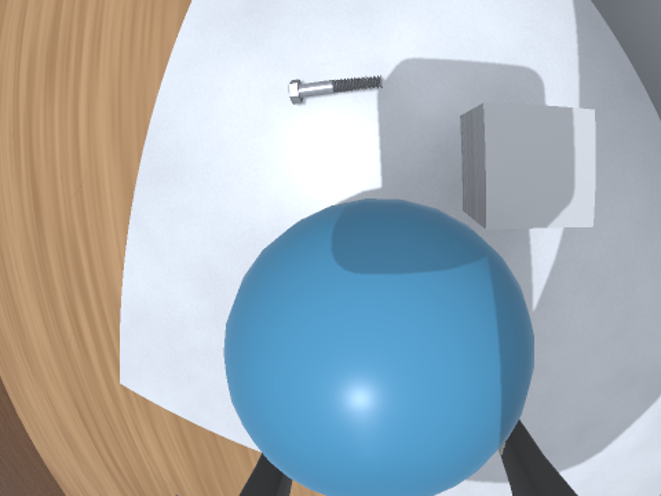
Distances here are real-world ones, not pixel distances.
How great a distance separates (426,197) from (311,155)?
3.5cm

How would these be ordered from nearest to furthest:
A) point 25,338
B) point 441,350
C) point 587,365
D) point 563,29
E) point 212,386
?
1. point 441,350
2. point 563,29
3. point 587,365
4. point 212,386
5. point 25,338

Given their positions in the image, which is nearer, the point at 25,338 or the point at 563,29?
the point at 563,29

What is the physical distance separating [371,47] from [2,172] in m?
0.179

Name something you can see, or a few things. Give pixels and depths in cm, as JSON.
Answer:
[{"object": "block", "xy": [529, 166], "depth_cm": 6.9}, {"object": "bolt", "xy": [329, 87], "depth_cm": 9.3}, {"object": "ball", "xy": [379, 350], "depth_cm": 4.7}]

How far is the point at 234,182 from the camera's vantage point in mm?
109

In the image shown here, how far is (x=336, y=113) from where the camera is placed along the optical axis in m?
0.099

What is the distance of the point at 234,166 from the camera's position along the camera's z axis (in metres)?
0.108

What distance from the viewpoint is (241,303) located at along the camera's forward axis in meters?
0.063

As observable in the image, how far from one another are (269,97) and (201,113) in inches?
0.90

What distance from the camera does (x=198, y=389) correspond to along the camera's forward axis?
0.133 meters

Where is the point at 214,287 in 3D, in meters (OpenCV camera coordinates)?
(-0.039, 0.013, 0.119)

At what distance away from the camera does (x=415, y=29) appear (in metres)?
0.090

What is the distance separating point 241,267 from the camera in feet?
0.380

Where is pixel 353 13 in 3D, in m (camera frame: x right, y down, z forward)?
(0.005, -0.068, 0.091)

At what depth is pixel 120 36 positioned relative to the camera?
10.4 cm

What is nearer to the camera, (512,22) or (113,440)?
(512,22)

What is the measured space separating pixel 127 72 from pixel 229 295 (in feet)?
0.287
